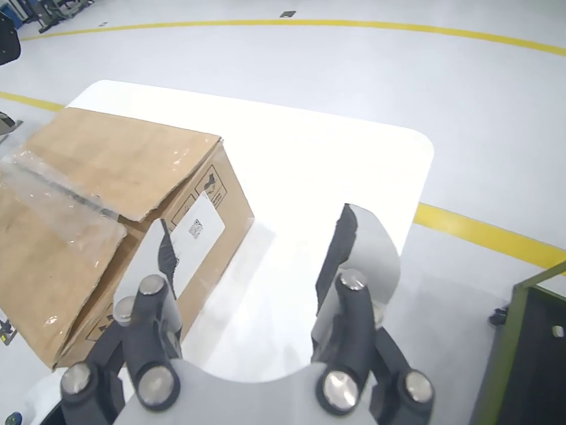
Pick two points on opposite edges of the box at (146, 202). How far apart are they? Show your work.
Physical size ≈ 24.9 cm
Edge pixels: (8, 317), (221, 140)
Size in pixels = √((221 − 8)² + (317 − 140)²) = 277 px
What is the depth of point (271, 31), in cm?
190.0
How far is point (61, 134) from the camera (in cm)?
33.6
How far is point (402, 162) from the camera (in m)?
0.365
